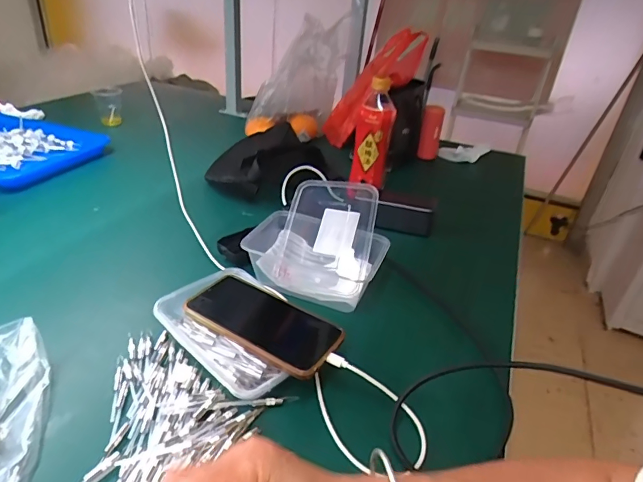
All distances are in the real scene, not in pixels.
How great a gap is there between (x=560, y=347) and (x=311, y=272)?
4.773ft

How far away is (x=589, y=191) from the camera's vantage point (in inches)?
82.63

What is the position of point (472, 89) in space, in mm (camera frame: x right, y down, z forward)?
(860, -866, 2507)

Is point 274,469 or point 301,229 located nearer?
point 274,469

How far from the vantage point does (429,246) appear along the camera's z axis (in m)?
0.747

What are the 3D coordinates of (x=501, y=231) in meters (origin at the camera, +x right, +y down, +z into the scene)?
(0.329, -0.017, 0.801)

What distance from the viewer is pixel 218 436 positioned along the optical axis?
0.371 meters

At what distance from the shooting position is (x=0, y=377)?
15.96 inches

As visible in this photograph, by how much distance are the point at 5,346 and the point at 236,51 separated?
0.979 m

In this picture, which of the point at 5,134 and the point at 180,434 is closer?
the point at 180,434

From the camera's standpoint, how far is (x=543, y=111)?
206.7 centimetres

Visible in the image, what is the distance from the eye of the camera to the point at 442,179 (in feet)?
3.623

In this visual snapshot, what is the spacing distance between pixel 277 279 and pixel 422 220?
286 mm

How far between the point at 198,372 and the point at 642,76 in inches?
68.20

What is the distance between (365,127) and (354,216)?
25.2 centimetres

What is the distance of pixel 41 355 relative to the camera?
42.9 cm

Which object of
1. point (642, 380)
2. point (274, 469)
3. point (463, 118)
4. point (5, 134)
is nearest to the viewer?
point (274, 469)

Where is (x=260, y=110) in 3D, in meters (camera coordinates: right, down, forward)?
(-0.142, -0.306, 1.032)

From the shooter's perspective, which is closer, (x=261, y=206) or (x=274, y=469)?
(x=274, y=469)

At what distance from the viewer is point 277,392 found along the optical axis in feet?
1.393

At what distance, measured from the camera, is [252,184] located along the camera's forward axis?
774 mm

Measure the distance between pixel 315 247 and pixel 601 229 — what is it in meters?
1.965

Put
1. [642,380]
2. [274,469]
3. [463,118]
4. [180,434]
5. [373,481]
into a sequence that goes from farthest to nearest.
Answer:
[463,118], [642,380], [180,434], [373,481], [274,469]
